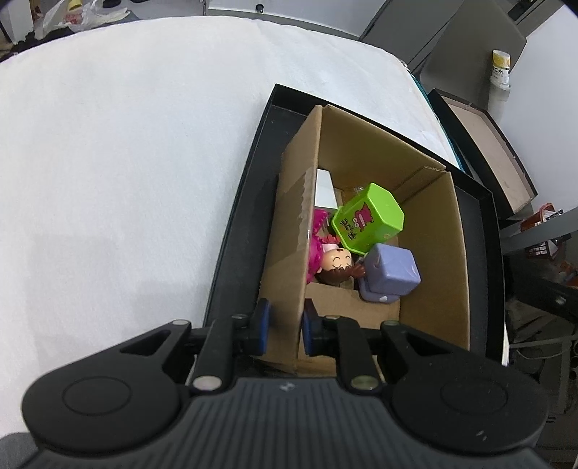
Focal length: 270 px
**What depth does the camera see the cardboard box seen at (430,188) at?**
23.5 cm.

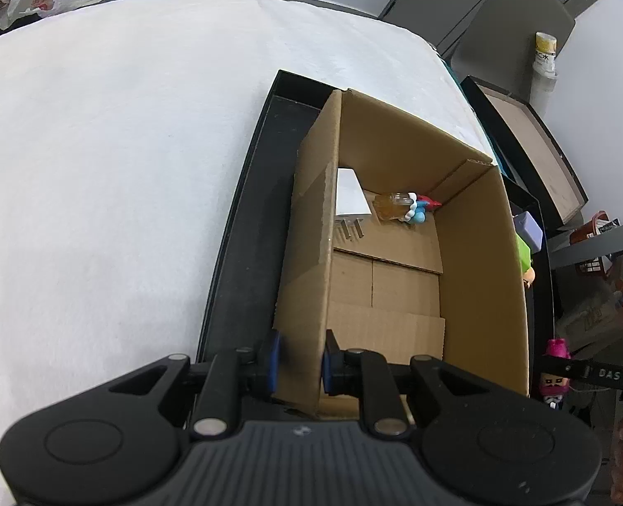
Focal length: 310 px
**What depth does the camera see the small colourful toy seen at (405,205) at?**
23.2 cm.

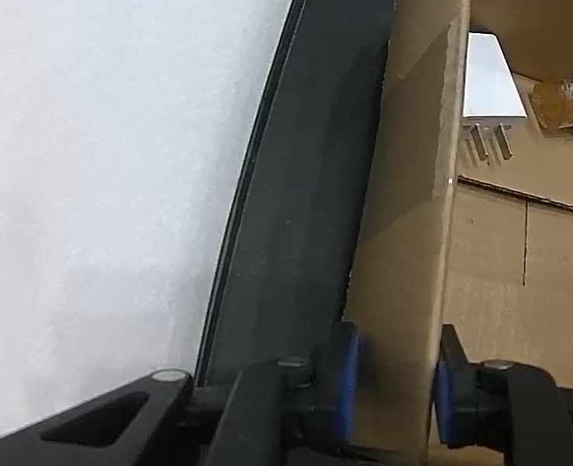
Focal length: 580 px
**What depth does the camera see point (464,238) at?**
21.0 cm.

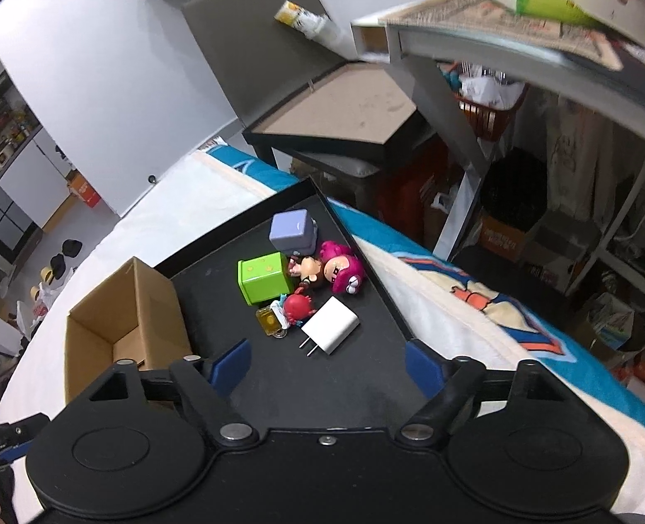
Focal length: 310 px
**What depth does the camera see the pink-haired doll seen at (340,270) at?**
28.7 cm.

